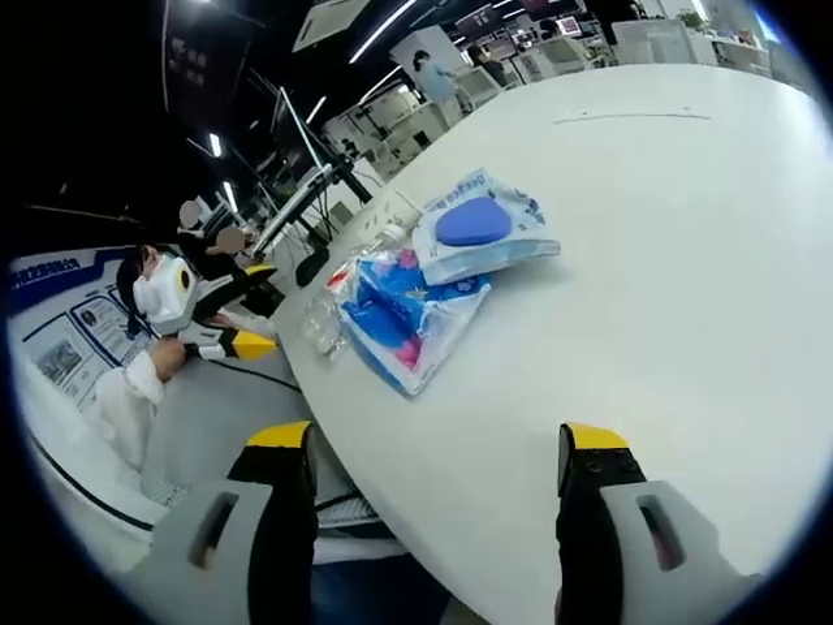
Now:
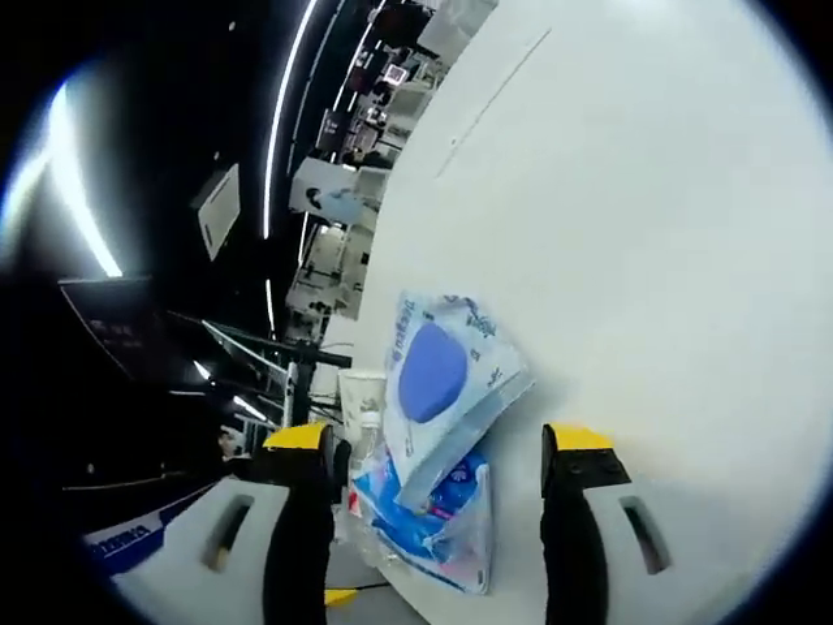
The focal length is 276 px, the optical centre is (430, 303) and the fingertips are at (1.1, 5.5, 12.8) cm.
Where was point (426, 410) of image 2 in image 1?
[458, 239]
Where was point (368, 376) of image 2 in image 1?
[413, 204]
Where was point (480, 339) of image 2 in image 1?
[532, 222]
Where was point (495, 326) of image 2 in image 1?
[545, 222]
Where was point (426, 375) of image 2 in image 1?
[467, 223]
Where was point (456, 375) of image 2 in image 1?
[500, 230]
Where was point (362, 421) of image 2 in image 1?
[384, 228]
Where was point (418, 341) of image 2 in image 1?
[469, 204]
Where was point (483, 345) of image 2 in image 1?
[533, 225]
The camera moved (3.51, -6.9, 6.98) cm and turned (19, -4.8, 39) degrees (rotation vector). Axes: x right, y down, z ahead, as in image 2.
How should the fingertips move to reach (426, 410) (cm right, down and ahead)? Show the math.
In image 1: (458, 239)
Lens distortion: too large to triangulate
Depth ~ 18.5 cm
Right of the camera ~ -0.3 cm
Down from the camera ~ 7.6 cm
Offset = (right, down, depth) - fingertips = (-0.3, 7.6, 18.5) - (1.1, 5.5, 12.8) = (-1.4, 2.1, 5.7) cm
Would the fingertips close on that exact spot? no
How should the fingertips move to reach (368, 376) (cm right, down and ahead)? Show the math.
In image 1: (413, 204)
Lens distortion: too large to triangulate
Depth ~ 30.2 cm
Right of the camera ~ -7.1 cm
Down from the camera ~ 8.5 cm
Offset = (right, down, depth) - fingertips = (-7.1, 8.5, 30.2) - (1.1, 5.5, 12.8) = (-8.2, 3.0, 17.4) cm
Would the fingertips close on that exact spot? no
